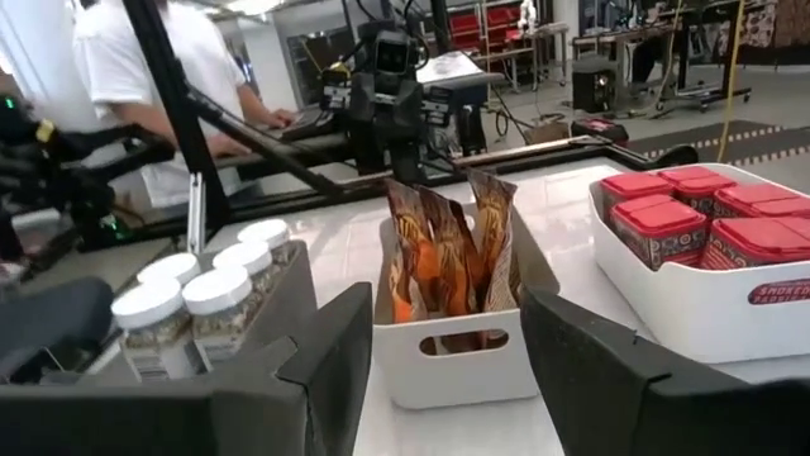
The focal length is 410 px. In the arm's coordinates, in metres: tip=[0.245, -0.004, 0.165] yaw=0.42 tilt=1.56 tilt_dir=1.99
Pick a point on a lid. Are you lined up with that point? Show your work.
Lid: pixel (218, 289)
Going straight down, the gripper lands: below the picture
Error right in the picture ≈ -0.154 m
Error up in the picture ≈ 0.149 m
Picture right, in the arm's axes = (cos(yaw), sin(yaw)) = (cos(0.42), sin(0.42)) = (0.913, 0.408)
Picture up, in the arm's axes = (-sin(yaw), cos(yaw)) = (-0.408, 0.913)
Move = error right × picture right + error up × picture up = -0.154 × (0.913, 0.408) + 0.149 × (-0.408, 0.913) = (-0.201, 0.073) m
New position = tip + move = (0.245, -0.004) + (-0.201, 0.073) = (0.044, 0.069) m
Distance to move = √((-0.201)² + 0.073²) = 0.214 m
Lined up (within 0.02 m)? 0.214 ≥ 0.02, so no
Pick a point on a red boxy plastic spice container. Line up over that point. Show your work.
Red boxy plastic spice container: pixel (628, 185)
Going straight down, the gripper lands: below the picture
Error right in the picture ≈ 0.184 m
Error up in the picture ≈ 0.279 m
Picture right, in the arm's axes = (cos(yaw), sin(yaw)) = (cos(0.42), sin(0.42)) = (0.913, 0.408)
Picture up, in the arm's axes = (-sin(yaw), cos(yaw)) = (-0.408, 0.913)
Move = error right × picture right + error up × picture up = 0.184 × (0.913, 0.408) + 0.279 × (-0.408, 0.913) = (0.054, 0.330) m
New position = tip + move = (0.245, -0.004) + (0.054, 0.330) = (0.299, 0.326) m
Distance to move = √(0.054² + 0.330²) = 0.334 m
Lined up before the move (within 0.02 m)? 0.334 ≥ 0.02, so no
